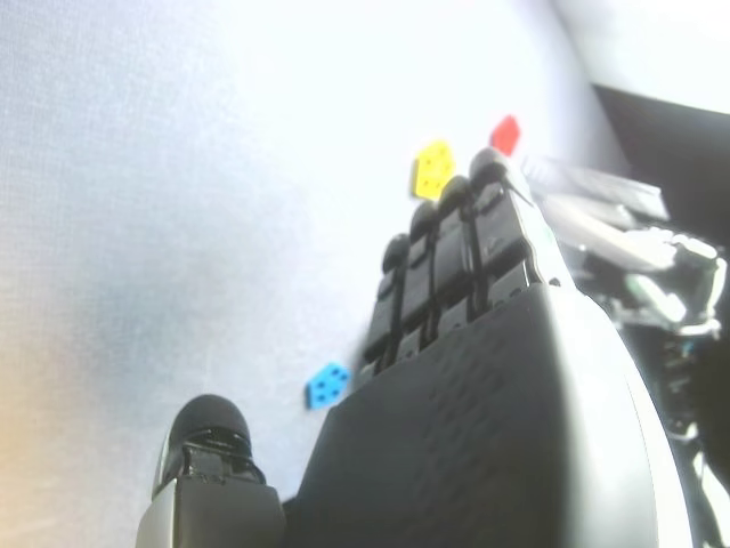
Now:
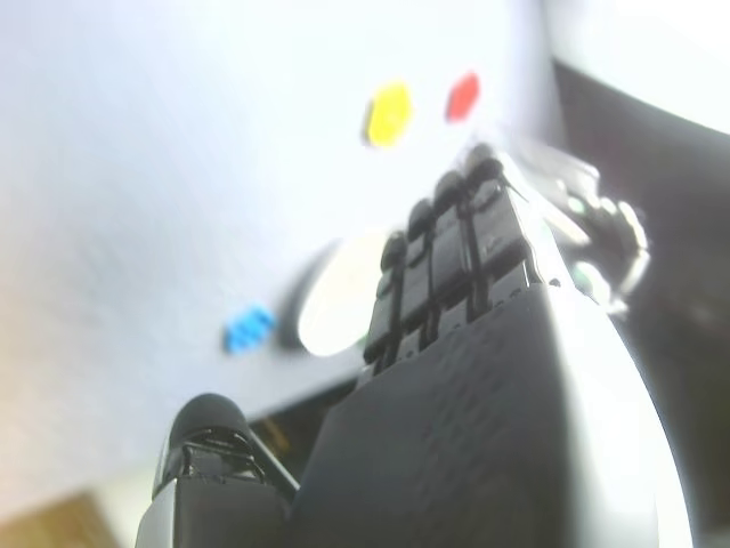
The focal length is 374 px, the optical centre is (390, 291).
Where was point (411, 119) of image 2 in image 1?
[456, 170]
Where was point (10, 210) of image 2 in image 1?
[128, 302]
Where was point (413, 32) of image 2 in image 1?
[446, 95]
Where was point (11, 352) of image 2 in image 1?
[131, 421]
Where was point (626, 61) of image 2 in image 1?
[672, 71]
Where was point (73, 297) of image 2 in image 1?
[178, 369]
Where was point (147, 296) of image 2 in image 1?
[237, 362]
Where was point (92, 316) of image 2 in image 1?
[194, 385]
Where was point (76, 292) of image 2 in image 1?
[180, 365]
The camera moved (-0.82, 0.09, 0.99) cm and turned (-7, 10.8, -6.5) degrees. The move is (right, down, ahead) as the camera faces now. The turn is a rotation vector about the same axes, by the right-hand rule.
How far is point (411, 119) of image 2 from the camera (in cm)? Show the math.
Same point in image 1: (456, 170)
Lens distortion: small
Corrected for the turn = (456, 170) rotated by (7, -10.8, 6.5) degrees = (403, 125)
Shift in x = 403 - 411 = -8 px, too small to triangulate
Depth ≈ 35.6 cm
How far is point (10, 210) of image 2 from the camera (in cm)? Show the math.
Same point in image 1: (128, 302)
Lens distortion: too large to triangulate
Depth ≈ 17.0 cm
